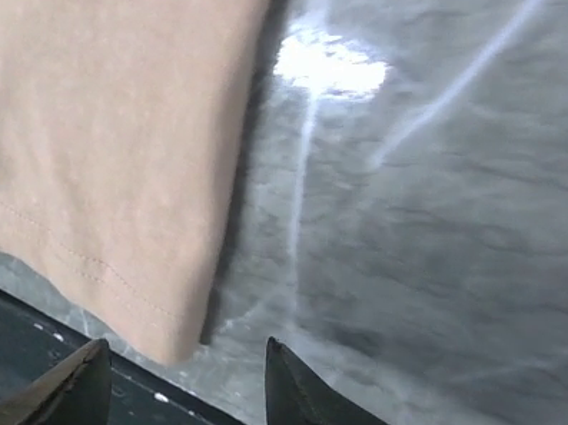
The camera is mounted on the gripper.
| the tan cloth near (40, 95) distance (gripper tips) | 9.6 centimetres |
